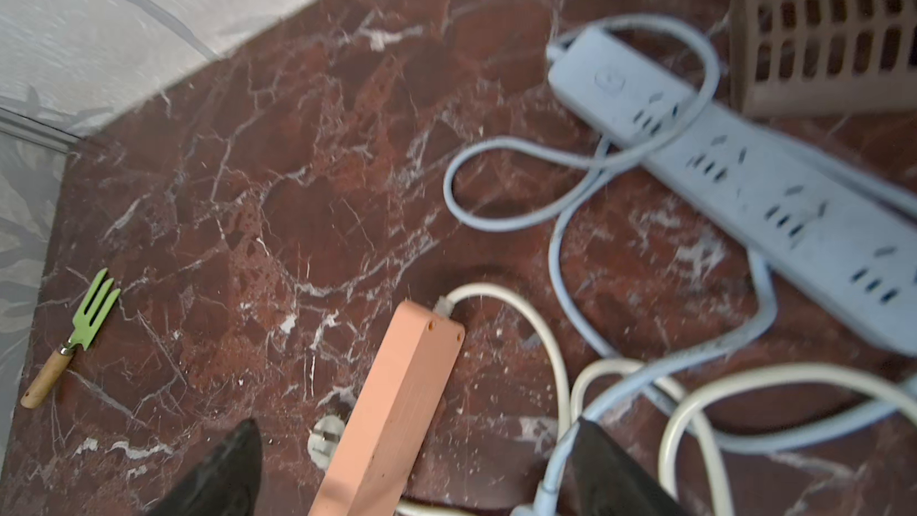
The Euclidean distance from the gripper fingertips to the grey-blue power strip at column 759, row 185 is 23cm.
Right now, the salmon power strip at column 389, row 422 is 17cm from the gripper tips.
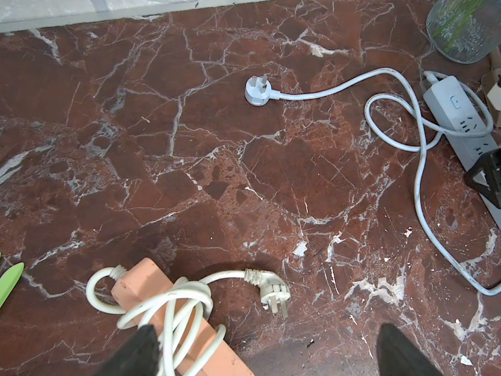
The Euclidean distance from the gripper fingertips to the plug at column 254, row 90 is 34cm.
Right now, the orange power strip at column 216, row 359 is 20cm from the gripper tips.
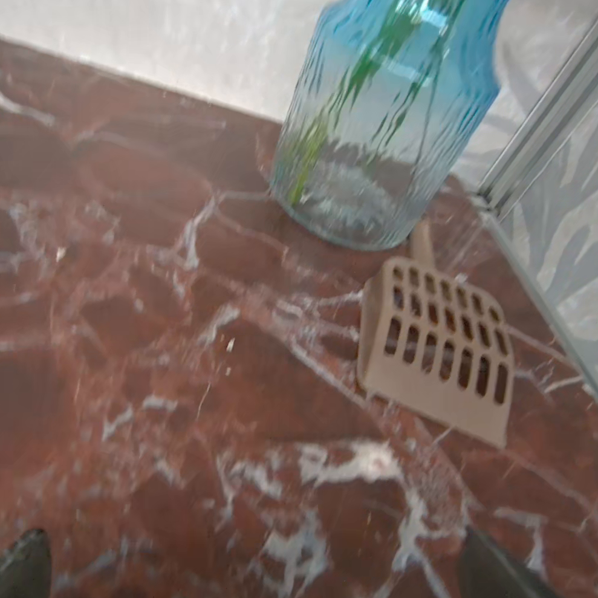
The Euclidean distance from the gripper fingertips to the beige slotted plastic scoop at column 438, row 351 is 17cm.
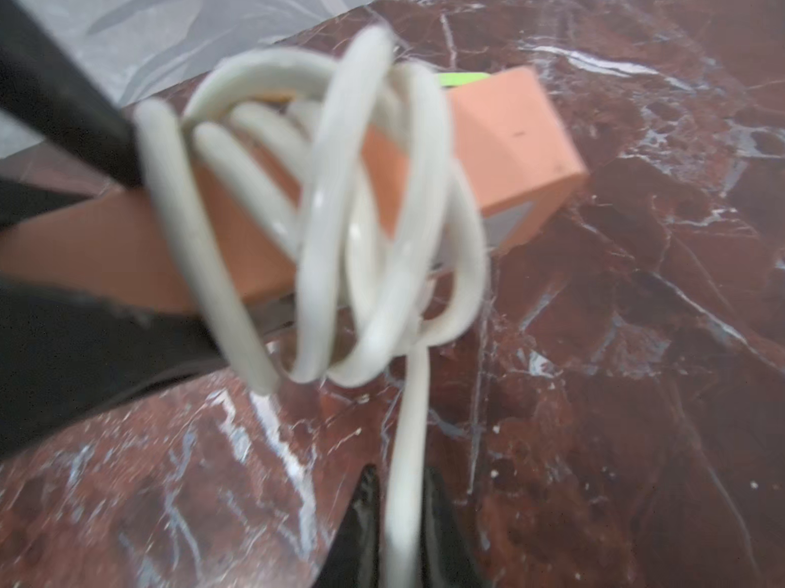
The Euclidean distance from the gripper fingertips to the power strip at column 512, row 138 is 9cm.
